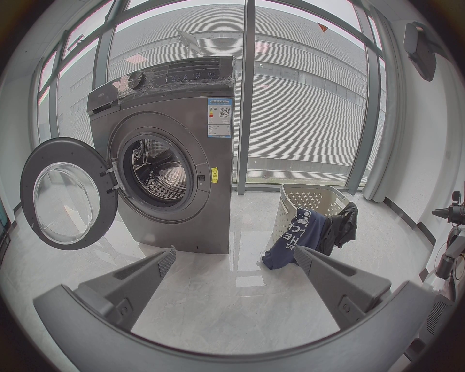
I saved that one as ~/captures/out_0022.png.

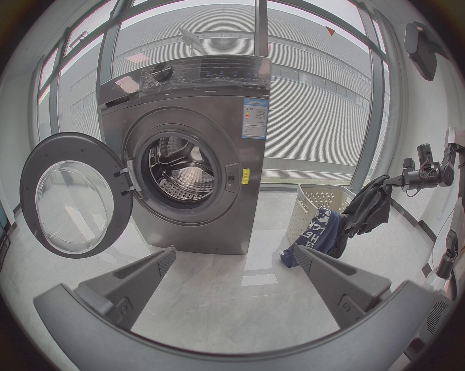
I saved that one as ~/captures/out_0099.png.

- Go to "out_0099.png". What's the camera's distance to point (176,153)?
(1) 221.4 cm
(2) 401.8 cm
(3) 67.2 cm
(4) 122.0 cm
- 3
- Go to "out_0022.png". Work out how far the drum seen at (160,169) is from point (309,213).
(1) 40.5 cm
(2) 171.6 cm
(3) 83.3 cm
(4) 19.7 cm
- 3
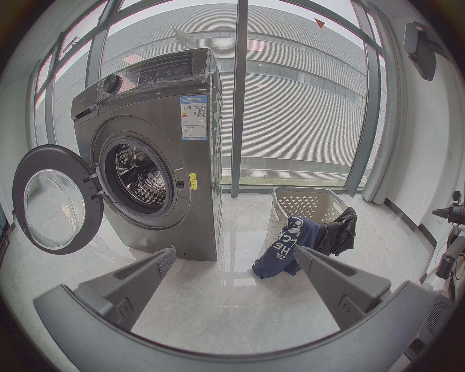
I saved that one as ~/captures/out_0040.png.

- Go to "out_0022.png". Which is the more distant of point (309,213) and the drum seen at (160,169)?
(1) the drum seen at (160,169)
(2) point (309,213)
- 1
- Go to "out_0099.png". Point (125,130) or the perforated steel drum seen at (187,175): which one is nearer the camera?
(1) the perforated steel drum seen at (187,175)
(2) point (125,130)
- 2
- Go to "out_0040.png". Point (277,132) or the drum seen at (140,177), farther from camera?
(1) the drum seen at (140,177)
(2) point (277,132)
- 2
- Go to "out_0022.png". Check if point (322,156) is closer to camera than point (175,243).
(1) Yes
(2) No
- 2
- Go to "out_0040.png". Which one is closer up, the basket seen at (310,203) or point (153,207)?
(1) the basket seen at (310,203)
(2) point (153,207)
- 2
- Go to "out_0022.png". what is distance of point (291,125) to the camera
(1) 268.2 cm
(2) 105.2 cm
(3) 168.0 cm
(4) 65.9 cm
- 2
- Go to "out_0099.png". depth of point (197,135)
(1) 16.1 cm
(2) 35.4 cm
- 2
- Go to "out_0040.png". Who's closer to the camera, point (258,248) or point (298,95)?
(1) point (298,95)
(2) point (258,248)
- 2
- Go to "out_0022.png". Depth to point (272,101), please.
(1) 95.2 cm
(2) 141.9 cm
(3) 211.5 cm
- 1
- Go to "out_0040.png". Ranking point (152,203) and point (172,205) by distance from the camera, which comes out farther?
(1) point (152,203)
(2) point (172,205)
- 1
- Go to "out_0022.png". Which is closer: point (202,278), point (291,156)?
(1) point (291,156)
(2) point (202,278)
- 2
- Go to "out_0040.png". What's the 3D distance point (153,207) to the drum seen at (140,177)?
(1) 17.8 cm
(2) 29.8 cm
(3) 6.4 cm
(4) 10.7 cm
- 2
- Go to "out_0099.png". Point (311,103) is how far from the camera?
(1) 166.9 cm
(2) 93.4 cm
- 2
